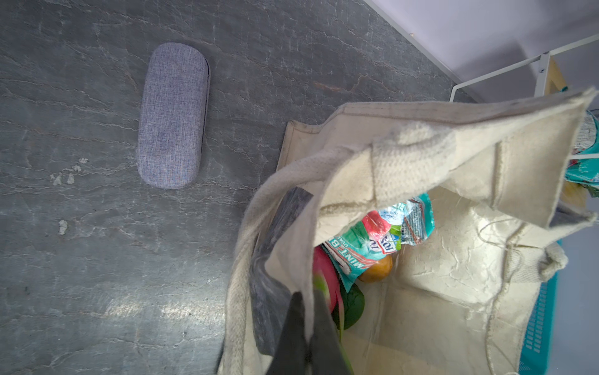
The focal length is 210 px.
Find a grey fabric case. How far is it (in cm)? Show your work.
Location: (172, 116)
Opposite edges: (164, 188), (181, 43)
Span in the image = √((181 - 164)² + (188 - 43)²) = 146 px
Real span ≈ 15.9 cm
Depth = focal length × real span / span in the image = 210 × 15.9 / 146 = 22.9 cm
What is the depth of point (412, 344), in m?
0.27
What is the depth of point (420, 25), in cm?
46.4
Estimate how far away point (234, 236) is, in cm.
29.7
